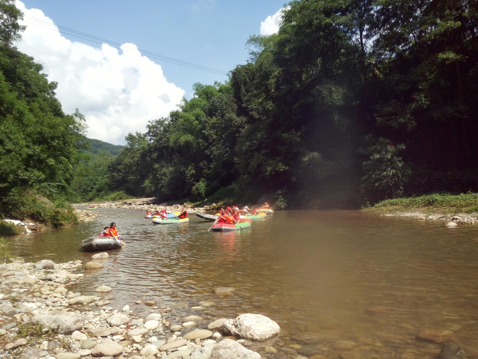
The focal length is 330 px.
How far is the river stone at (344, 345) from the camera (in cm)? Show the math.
Opposite edges: (332, 344), (356, 344)
Real span ≈ 31.8 cm
Apparent span = 356 − 332 = 24 px
Distance = focal length × real span ÷ apparent span = 330 × 31.8 ÷ 24 = 437.2 cm
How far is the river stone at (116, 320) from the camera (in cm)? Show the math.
Opposite edges: (107, 322), (128, 317)
Real span ≈ 33.4 cm
Apparent span = √((128 − 107)² + (322 − 317)²) = 22 px
Distance = focal length × real span ÷ apparent span = 330 × 33.4 ÷ 22 = 501.0 cm
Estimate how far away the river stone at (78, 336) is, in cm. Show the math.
Opposite edges: (71, 334), (87, 338)
Real span ≈ 22.2 cm
Apparent span = √((87 − 71)² + (338 − 334)²) = 16 px
Distance = focal length × real span ÷ apparent span = 330 × 22.2 ÷ 16 = 457.9 cm
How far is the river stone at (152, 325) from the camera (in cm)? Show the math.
Opposite edges: (144, 324), (158, 324)
Real span ≈ 22.2 cm
Apparent span = 158 − 144 = 14 px
Distance = focal length × real span ÷ apparent span = 330 × 22.2 ÷ 14 = 523.3 cm
